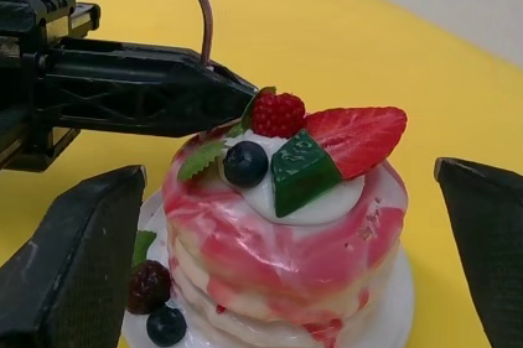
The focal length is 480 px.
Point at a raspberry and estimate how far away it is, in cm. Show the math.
Location: (279, 115)
Opposite edges: (253, 108), (306, 121)
Apparent size = sqrt((306 - 253)^2 + (121 - 108)^2) = 55 px
Actual size ≈ 1.8 cm
Depth = focal length * actual size / apparent size = 480 * 1.8 / 55 = 15.7 cm
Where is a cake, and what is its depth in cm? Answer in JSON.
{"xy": [281, 229], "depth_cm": 14.4}
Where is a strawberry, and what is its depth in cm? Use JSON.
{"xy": [356, 136], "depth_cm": 15.4}
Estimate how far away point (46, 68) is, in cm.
15.5
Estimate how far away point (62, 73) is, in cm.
15.5
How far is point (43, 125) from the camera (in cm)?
16.5
